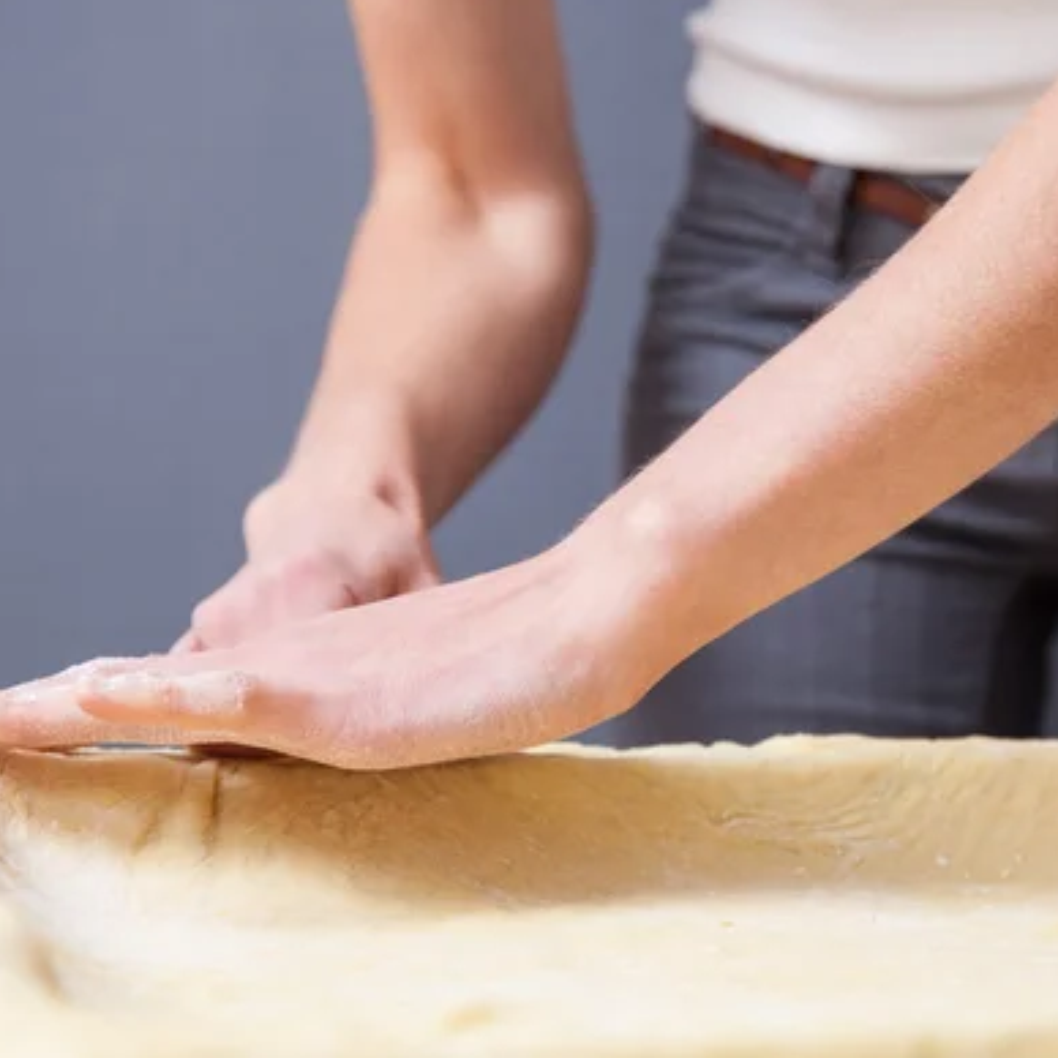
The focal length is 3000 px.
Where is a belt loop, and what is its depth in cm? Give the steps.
Position in the image: (830, 214)
Endpoints: (833, 167), (835, 271)
Apparent size = sqrt((835 - 833)^2 + (271 - 167)^2) = 104 px
True size ≈ 4.4 cm
Distance = focal length * true size / apparent size = 3000 * 4.4 / 104 = 126.9 cm
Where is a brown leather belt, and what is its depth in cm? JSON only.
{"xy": [923, 208], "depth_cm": 126.1}
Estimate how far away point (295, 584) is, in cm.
115.3
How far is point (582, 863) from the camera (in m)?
1.035
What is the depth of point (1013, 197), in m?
0.998
